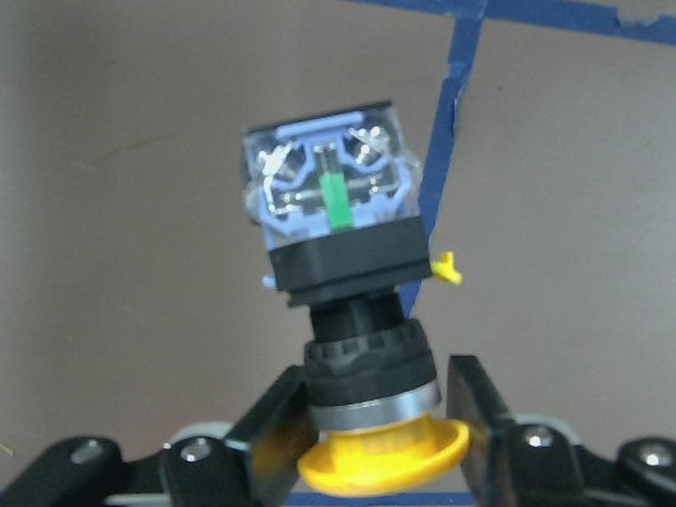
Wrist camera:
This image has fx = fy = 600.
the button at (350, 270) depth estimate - 11.8 centimetres
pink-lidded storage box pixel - Not in frame
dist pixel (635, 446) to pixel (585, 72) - 15.8 centimetres
